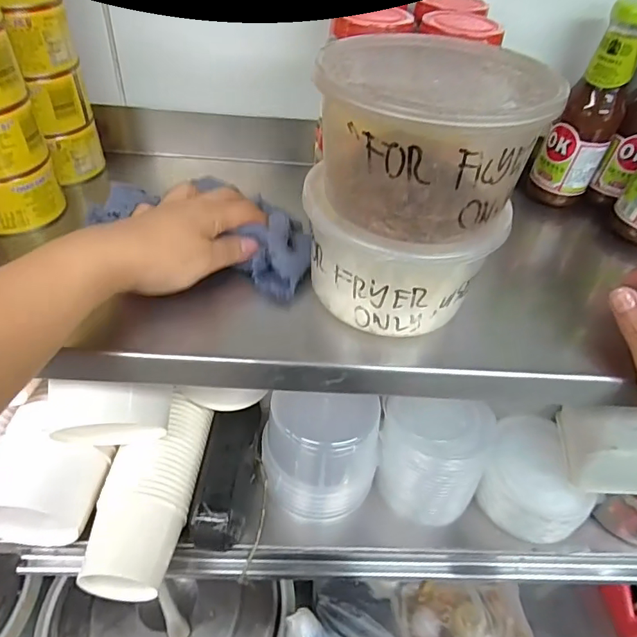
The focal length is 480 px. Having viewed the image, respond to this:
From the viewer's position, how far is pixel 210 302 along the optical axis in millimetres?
410

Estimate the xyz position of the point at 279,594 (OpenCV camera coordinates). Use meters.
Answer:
(-0.076, 0.527, 0.911)

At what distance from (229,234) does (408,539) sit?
0.490 metres

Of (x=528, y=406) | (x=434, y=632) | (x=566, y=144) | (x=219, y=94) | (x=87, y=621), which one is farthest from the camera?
(x=434, y=632)

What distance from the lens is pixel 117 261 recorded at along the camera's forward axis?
11.78 inches

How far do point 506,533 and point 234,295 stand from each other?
454 mm

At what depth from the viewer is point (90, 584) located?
47.1cm

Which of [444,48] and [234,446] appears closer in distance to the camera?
[444,48]

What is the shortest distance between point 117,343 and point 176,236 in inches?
4.40

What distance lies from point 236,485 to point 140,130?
45.9 centimetres

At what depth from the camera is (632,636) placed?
3.722ft

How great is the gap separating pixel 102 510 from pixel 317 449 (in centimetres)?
24.0

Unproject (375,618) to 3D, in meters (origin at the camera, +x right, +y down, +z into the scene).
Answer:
(0.110, 0.577, 0.916)

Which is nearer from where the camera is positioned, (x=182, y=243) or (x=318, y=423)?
(x=182, y=243)

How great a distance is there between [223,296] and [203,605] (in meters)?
0.707

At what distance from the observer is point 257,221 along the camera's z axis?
0.388 metres

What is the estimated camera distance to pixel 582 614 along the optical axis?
1208mm

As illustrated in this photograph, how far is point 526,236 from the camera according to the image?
57.2 cm

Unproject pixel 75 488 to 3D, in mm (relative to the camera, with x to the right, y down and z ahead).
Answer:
(-266, 187, 522)

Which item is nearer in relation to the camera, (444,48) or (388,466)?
(444,48)

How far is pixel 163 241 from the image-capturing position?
0.322 metres

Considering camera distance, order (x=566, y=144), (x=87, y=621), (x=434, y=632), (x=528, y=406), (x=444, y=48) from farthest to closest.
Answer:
(x=434, y=632) > (x=87, y=621) > (x=528, y=406) > (x=566, y=144) > (x=444, y=48)

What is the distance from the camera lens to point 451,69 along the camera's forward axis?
1.002 ft
